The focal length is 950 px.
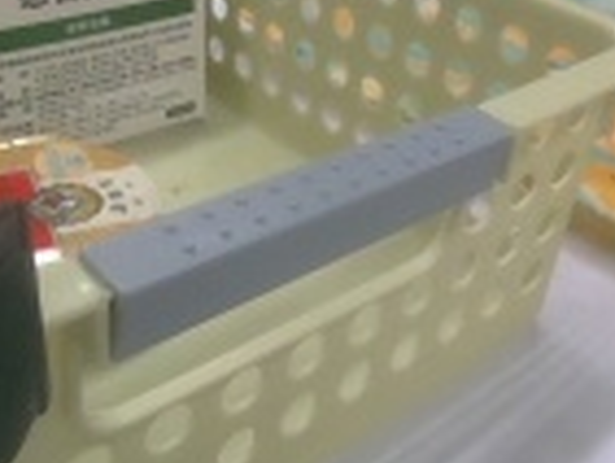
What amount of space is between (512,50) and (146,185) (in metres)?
0.100

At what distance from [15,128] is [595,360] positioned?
0.176 meters

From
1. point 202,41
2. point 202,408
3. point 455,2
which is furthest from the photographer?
point 202,41

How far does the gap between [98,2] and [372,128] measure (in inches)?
3.48

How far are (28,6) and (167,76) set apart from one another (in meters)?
0.054

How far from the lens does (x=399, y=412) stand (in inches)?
8.62

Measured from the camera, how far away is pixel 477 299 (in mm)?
214

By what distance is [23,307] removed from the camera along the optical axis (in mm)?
91

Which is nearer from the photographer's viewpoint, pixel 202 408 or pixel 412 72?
pixel 202 408

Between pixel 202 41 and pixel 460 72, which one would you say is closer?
pixel 460 72

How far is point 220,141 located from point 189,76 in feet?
0.078

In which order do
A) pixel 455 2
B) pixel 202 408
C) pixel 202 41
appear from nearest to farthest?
pixel 202 408, pixel 455 2, pixel 202 41

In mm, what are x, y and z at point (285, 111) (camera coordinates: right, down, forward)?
(-6, -39, 309)

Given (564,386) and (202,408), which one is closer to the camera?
(202,408)

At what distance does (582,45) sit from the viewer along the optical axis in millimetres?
215

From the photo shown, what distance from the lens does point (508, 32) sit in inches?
9.11

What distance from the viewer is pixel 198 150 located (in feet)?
1.020

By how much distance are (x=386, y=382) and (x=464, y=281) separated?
0.027 m

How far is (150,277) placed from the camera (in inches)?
4.82

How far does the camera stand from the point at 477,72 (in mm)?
242

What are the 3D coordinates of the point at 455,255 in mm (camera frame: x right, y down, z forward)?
(31, 5, 196)

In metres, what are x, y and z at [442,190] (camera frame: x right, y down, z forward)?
(0.023, -0.007, 0.156)

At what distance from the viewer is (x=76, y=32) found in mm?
280
